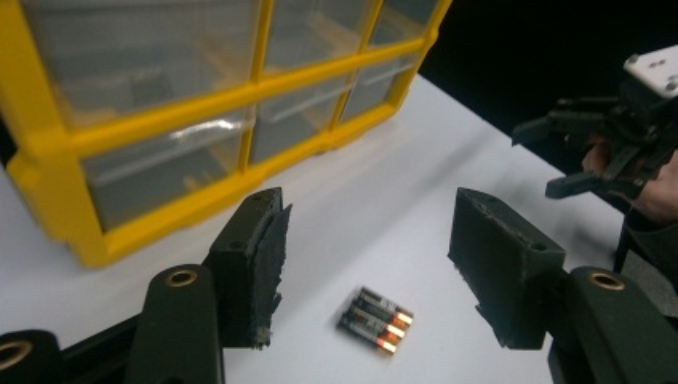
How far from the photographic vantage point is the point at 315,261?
0.31 meters

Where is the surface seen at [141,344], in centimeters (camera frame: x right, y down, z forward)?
(-3.0, 2.3, 5.2)

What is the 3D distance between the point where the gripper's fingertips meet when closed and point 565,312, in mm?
59

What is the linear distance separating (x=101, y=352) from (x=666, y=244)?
0.51 metres

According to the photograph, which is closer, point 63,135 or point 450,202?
point 63,135

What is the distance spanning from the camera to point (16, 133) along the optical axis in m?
0.15

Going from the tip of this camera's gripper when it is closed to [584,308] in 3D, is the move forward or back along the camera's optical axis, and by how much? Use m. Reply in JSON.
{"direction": "back", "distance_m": 0.053}

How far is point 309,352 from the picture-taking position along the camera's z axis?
25.7 centimetres

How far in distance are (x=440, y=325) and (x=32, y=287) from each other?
309 millimetres

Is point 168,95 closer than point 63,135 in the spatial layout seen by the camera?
No

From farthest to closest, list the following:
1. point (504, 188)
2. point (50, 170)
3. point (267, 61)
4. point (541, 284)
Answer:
point (504, 188) → point (267, 61) → point (50, 170) → point (541, 284)

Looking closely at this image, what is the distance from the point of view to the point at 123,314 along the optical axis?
0.774 feet

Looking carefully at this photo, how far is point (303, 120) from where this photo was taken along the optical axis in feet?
1.12

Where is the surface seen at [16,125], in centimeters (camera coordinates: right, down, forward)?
(-13.5, -2.8, 14.5)

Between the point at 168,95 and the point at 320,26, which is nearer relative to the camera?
the point at 168,95

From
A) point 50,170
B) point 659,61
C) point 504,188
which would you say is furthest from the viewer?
point 504,188

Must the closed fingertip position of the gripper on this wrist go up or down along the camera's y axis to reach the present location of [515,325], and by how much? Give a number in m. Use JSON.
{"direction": "down", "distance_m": 0.023}

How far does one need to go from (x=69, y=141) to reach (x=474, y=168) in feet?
1.46

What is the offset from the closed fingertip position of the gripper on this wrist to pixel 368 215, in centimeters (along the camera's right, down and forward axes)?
(2.2, 1.8, 25.1)

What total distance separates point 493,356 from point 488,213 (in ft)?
0.91

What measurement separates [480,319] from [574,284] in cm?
29.1

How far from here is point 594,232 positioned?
46.8 cm

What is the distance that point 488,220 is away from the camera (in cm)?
8.4

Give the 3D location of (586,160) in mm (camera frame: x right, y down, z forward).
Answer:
(274, -34, 378)

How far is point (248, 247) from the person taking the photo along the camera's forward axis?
74 mm

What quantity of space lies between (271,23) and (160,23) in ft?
0.23

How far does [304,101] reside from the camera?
0.29 meters
